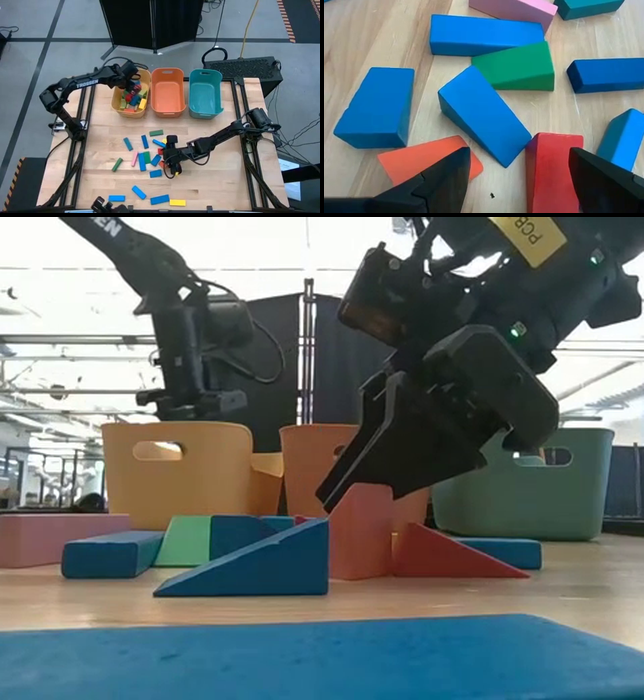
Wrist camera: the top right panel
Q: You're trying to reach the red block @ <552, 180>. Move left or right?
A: Right, that's it.
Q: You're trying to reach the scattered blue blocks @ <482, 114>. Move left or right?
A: Left, that's it.
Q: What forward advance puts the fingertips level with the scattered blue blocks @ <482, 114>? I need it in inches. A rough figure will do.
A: Roughly 1 inch.
